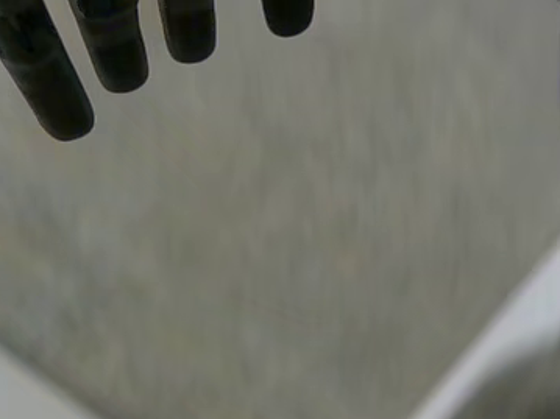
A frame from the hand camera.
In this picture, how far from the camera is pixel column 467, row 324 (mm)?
Estimated at 567 mm.
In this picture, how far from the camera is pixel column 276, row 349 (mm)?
Estimated at 557 mm.
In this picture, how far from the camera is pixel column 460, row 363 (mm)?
Estimated at 563 mm.
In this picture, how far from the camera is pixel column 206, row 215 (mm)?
Estimated at 550 mm.
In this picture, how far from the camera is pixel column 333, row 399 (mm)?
Estimated at 562 mm.
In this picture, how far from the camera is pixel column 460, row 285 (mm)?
Estimated at 566 mm.
